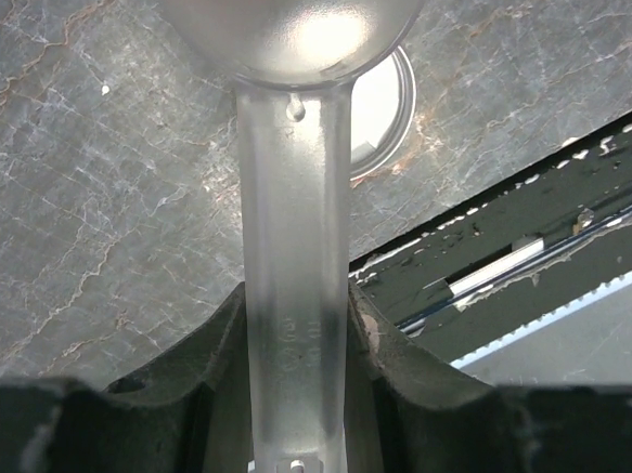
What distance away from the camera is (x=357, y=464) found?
8.4 centimetres

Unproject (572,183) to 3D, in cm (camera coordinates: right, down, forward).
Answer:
(16.3, -3.4, 30.1)

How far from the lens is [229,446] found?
3.18 inches

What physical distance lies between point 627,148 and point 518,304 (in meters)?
0.12

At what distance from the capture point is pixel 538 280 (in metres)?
0.33

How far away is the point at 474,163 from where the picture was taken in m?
0.28

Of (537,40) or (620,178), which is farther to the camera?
(620,178)

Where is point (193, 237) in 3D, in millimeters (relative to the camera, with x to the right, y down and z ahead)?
(-72, 1, 272)

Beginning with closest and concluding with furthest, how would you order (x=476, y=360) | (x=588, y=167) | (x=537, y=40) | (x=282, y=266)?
(x=282, y=266), (x=537, y=40), (x=588, y=167), (x=476, y=360)

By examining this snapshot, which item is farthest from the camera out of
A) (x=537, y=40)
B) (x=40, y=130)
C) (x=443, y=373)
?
(x=537, y=40)

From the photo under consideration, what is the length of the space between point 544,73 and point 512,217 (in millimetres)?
89

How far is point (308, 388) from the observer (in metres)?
0.11

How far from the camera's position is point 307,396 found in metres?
0.11

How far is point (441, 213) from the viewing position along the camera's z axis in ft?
0.97

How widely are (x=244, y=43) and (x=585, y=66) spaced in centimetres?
24.6

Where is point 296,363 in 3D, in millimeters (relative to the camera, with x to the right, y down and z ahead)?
(-5, 31, 113)

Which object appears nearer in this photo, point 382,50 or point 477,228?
point 382,50

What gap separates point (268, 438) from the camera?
4.46 inches

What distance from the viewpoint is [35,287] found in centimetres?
26.9

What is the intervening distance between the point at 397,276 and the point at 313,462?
20.7 centimetres

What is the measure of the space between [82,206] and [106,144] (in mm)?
39

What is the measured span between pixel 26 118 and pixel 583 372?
43.5cm
